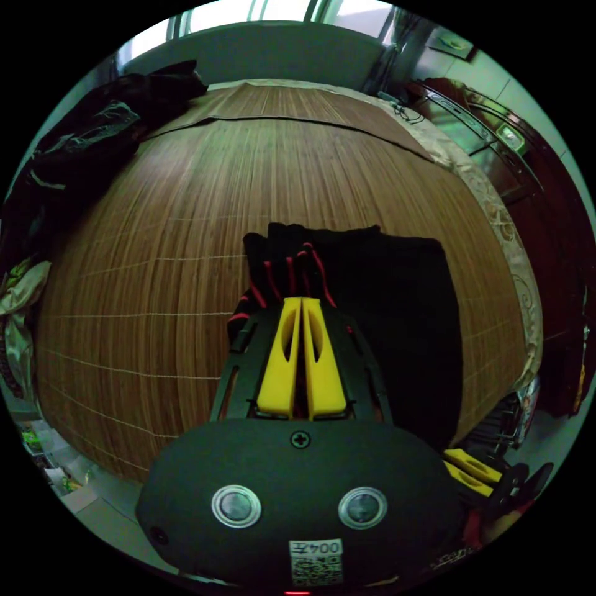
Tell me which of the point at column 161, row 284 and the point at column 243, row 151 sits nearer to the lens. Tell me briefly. That's the point at column 161, row 284.
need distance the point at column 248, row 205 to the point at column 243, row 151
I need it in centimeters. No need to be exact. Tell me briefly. The distance is about 18 cm.
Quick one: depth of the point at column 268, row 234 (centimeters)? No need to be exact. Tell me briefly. Somewhere near 22 cm.
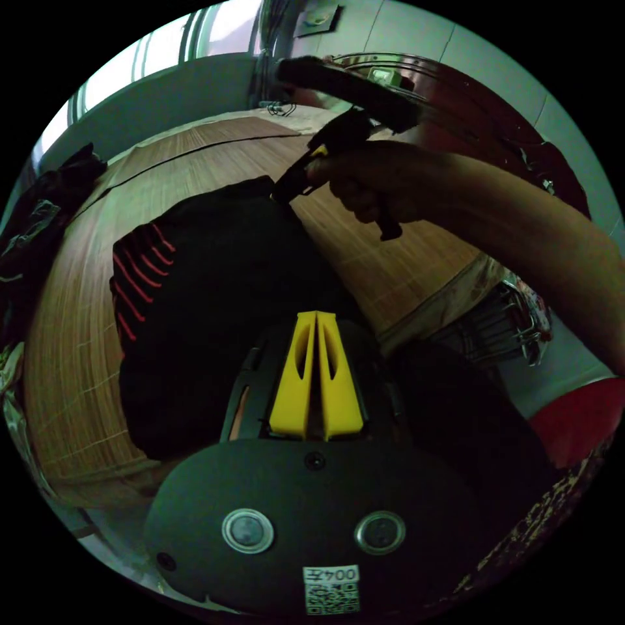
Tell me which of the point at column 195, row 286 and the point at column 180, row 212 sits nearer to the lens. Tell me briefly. That's the point at column 195, row 286.
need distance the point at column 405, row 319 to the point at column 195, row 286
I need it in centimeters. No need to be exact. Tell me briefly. The distance is about 28 cm.
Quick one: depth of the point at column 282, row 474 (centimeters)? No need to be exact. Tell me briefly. Somewhere near 4 cm.
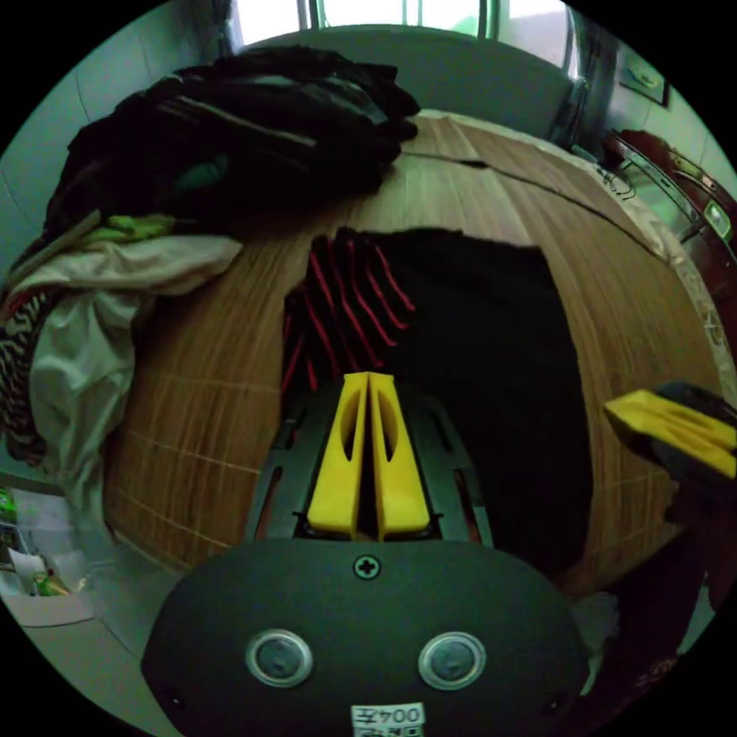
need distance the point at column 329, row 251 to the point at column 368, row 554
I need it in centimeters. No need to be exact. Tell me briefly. The distance is about 23 cm.
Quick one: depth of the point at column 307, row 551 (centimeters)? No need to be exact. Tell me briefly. Somewhere near 5 cm.
